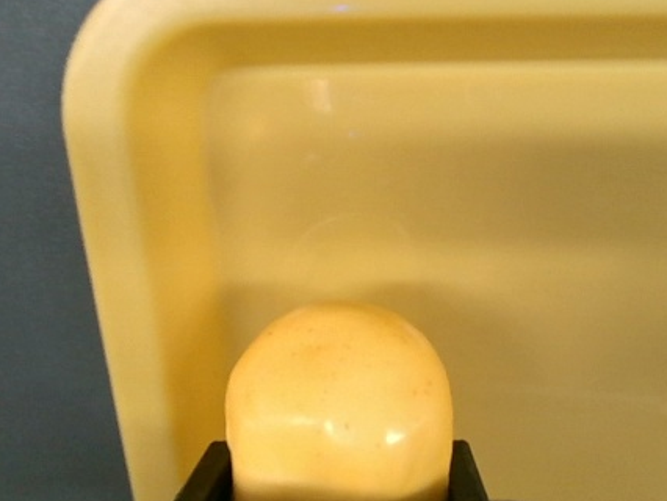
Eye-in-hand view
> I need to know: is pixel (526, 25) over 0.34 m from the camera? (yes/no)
no
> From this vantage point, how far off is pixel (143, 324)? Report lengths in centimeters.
15.9 cm, roughly.
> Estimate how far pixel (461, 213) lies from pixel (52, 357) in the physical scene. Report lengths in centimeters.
Close to 13.4 cm.
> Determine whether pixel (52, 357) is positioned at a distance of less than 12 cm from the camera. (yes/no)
no
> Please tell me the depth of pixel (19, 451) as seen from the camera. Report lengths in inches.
It's 8.1 in away.
